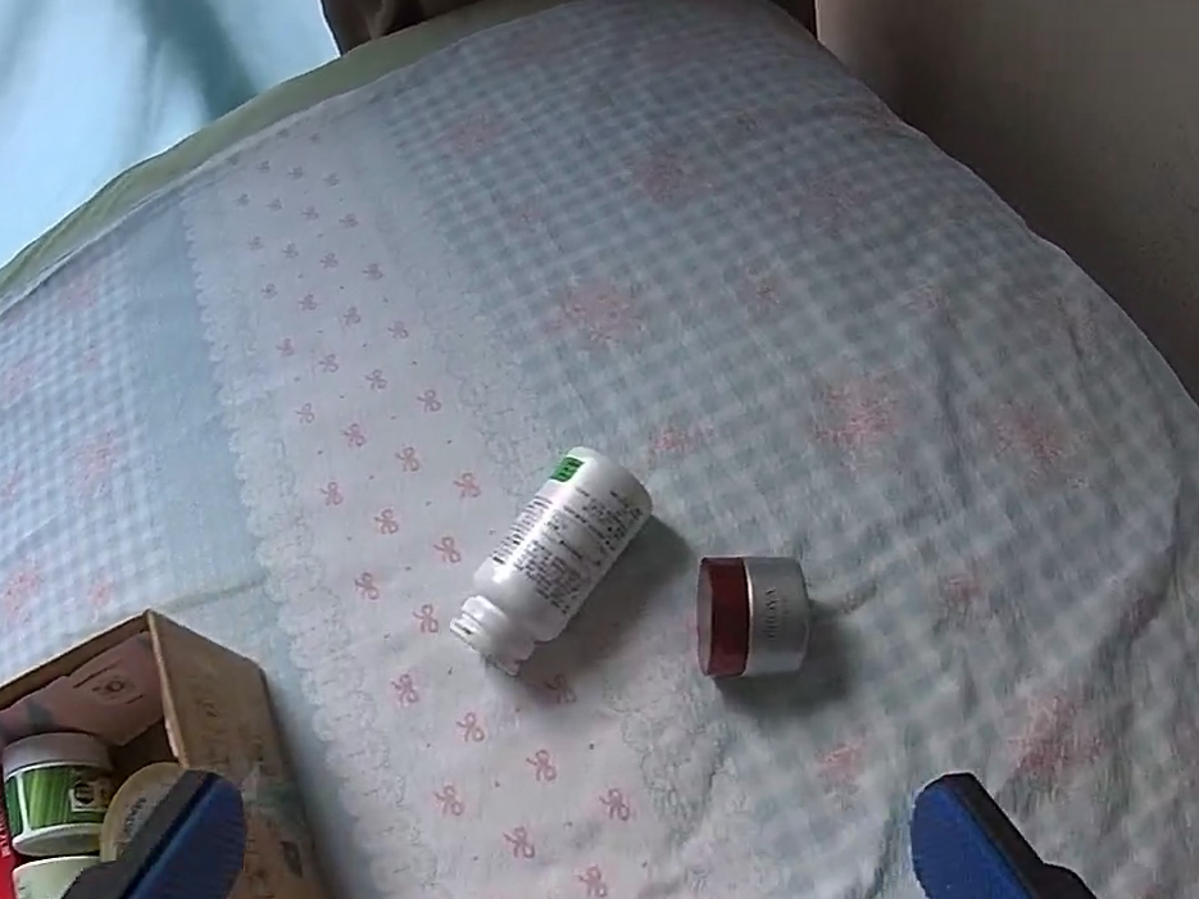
1. Is the white pill bottle narrow enough to go between the gripper's fingers at their full opening of 0.9 in? Reply YES or NO.
NO.
2. Getting the small red-topped jar to the white pill bottle means moving it which way on screen, right or left?
Left.
3. Estimate the width of the small red-topped jar: is it above 2.8 in? Reply YES or NO.
NO.
